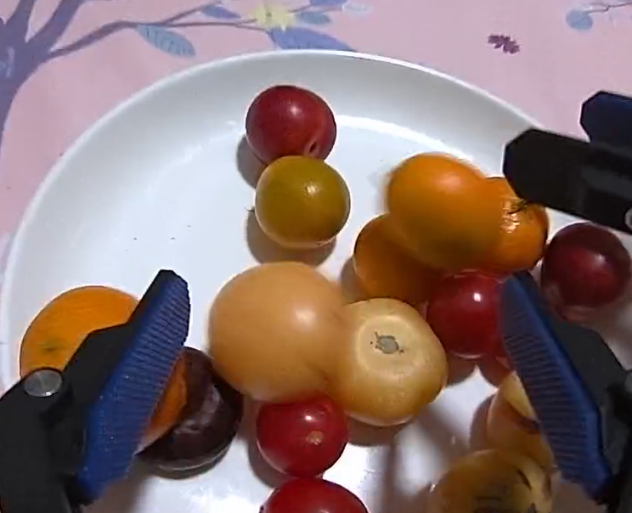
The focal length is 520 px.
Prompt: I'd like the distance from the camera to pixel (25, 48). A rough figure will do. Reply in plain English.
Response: Its depth is about 27 cm.

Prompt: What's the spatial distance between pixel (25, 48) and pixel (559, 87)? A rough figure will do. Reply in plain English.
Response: Looks like 36 cm.

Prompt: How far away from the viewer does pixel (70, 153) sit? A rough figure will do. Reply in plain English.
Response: It's roughly 19 cm from the lens.

